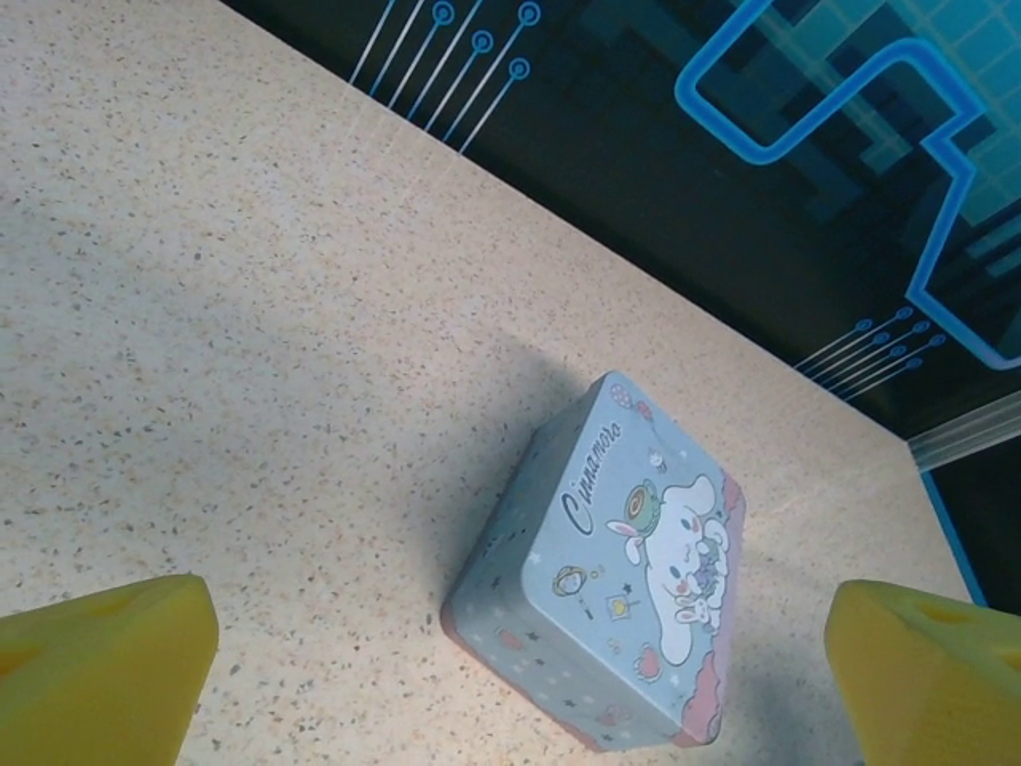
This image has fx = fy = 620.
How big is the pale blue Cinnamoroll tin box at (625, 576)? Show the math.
Actual span ~ 14.9 cm
Edge pixels: (509, 484), (726, 657)
Span in pixels = sqrt((726 - 509)**2 + (657 - 484)**2) = 278 px
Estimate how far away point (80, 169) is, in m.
0.33
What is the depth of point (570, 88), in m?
0.53
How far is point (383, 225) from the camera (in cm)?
45.0
